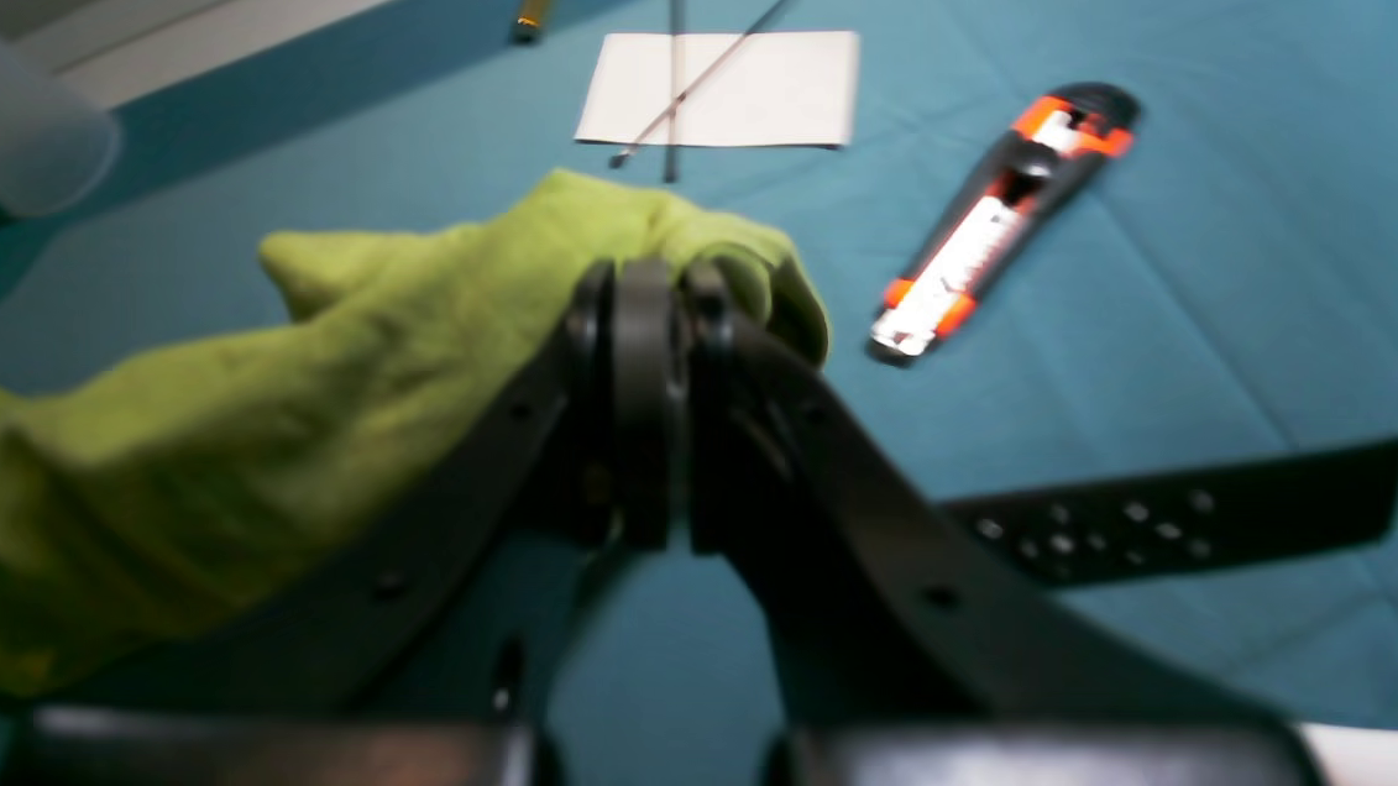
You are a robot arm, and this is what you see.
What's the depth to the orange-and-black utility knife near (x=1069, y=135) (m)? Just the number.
0.298
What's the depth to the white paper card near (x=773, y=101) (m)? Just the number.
0.355
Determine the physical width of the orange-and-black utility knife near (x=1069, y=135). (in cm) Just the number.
3.6
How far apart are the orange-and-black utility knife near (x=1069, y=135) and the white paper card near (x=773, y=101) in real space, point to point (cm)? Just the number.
13.9
